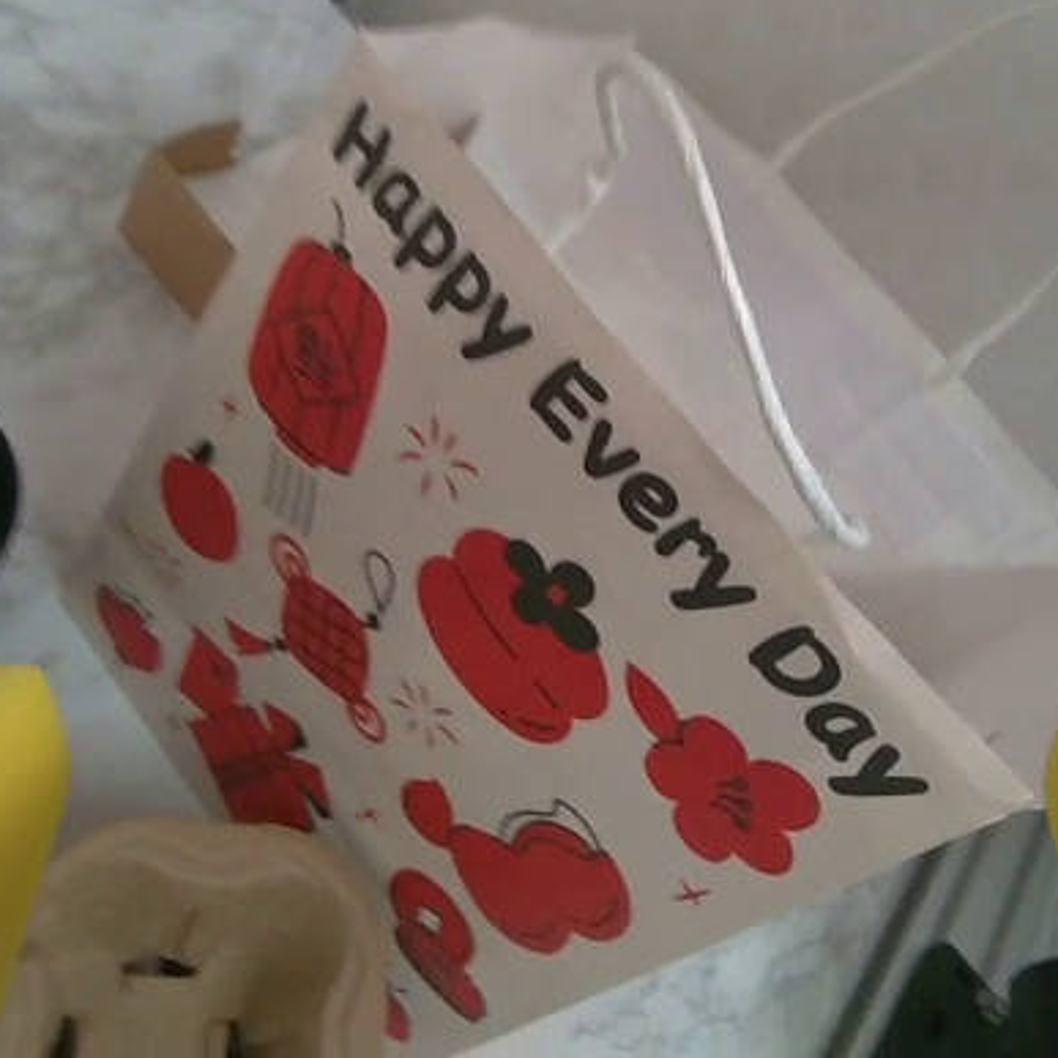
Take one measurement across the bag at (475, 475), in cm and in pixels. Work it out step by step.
Actual size: about 20.7 cm
Edge pixels: (254, 220), (834, 889)
Size in the image = sqrt((834 - 254)^2 + (889 - 220)^2) = 885 px
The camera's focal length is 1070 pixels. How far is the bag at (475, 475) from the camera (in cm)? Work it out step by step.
Depth = focal length * actual size / size in the image = 1070 * 20.7 / 885 = 25.0 cm
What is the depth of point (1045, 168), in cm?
58.9
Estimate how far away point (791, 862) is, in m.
0.235
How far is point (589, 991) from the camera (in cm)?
28.9
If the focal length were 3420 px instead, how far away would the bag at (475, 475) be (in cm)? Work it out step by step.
Depth = focal length * actual size / size in the image = 3420 * 20.7 / 885 = 80.0 cm
